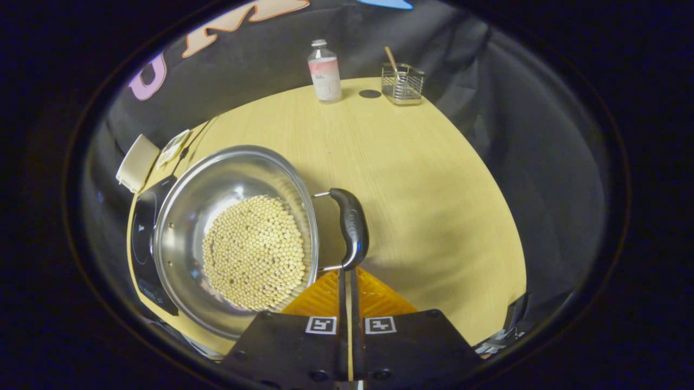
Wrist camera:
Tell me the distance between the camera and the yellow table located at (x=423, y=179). 24.2 cm.
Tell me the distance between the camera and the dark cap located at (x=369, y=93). 37.3 cm.
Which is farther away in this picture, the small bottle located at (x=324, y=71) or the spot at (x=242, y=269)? The small bottle located at (x=324, y=71).
